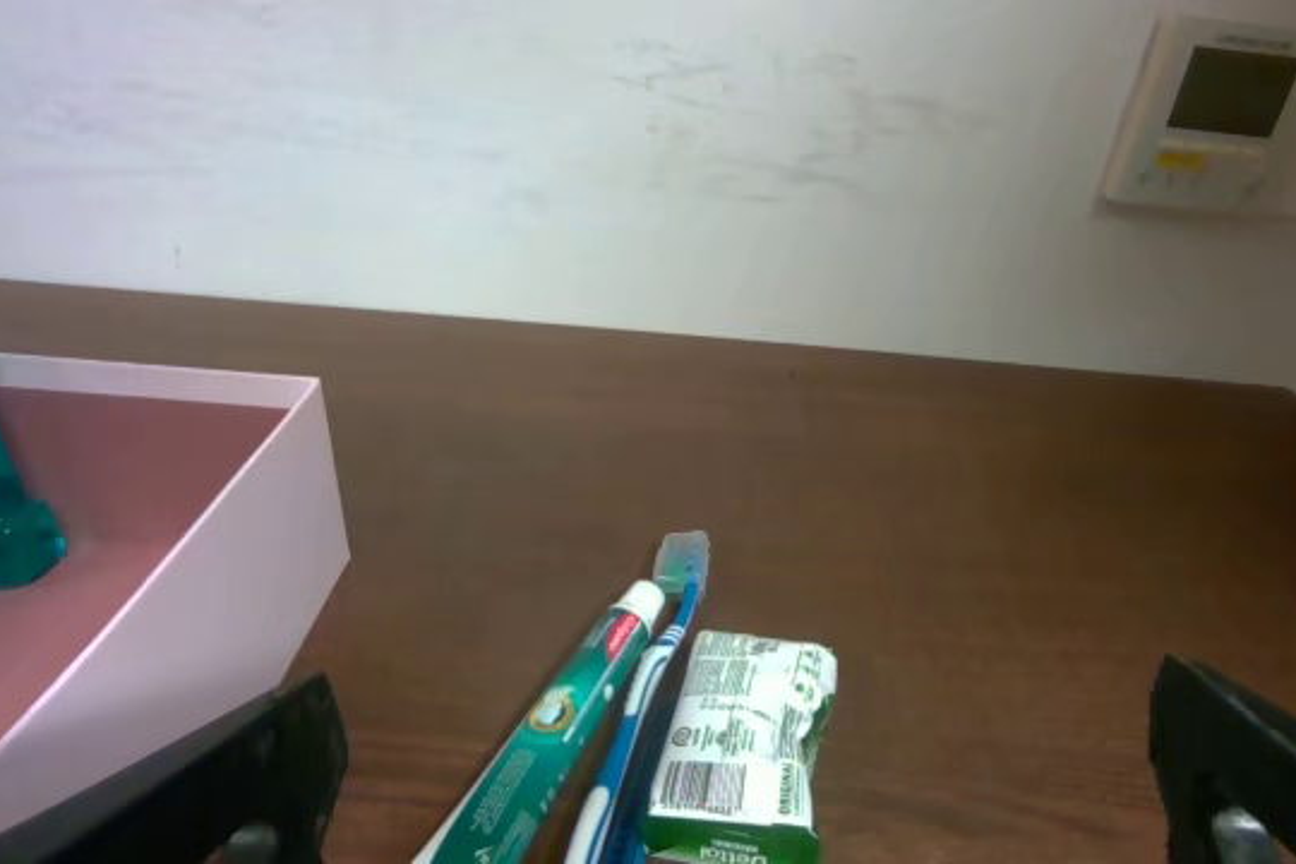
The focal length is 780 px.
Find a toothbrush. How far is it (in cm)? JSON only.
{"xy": [682, 560], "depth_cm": 36.0}
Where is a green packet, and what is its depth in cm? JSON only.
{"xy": [730, 800], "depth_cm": 23.6}
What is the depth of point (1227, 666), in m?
0.365
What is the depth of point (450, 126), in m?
0.541
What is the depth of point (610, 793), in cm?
25.7
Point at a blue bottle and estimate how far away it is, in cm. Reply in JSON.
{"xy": [10, 543], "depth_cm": 30.9}
